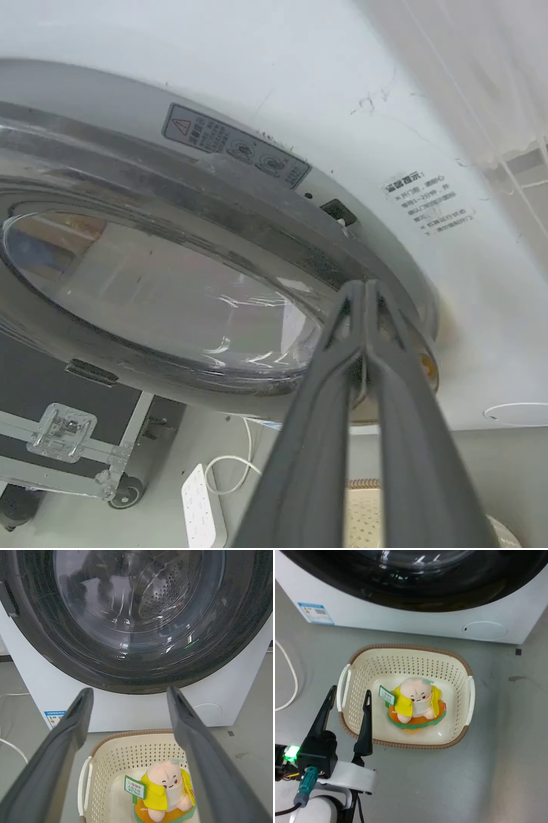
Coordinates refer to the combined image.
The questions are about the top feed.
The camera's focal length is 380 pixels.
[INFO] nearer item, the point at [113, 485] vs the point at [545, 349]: the point at [545, 349]
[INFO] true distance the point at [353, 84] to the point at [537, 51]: 24.8 inches
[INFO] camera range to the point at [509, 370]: 12.5 inches
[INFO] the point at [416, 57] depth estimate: 5.4 inches
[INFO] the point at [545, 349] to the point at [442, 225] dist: 6.8 inches
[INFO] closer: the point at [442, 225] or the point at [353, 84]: the point at [353, 84]
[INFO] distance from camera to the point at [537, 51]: 21.1 inches
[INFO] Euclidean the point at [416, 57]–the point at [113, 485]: 51.3 inches
